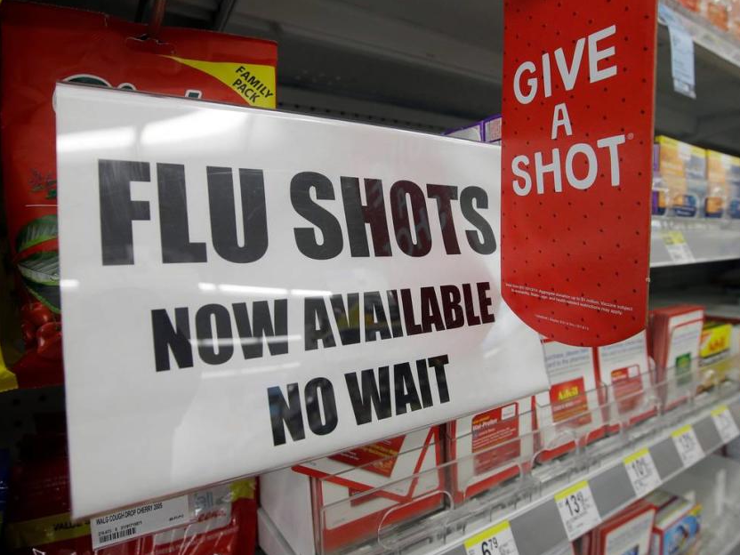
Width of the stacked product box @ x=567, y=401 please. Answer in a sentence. The span of the stacked product box @ x=567, y=401 from edge to edge is 67 mm.
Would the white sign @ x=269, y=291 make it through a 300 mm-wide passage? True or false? True.
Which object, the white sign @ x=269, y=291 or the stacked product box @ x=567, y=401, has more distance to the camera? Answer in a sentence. Comparing the stacked product box @ x=567, y=401 and the white sign @ x=269, y=291, the more distant object is the stacked product box.
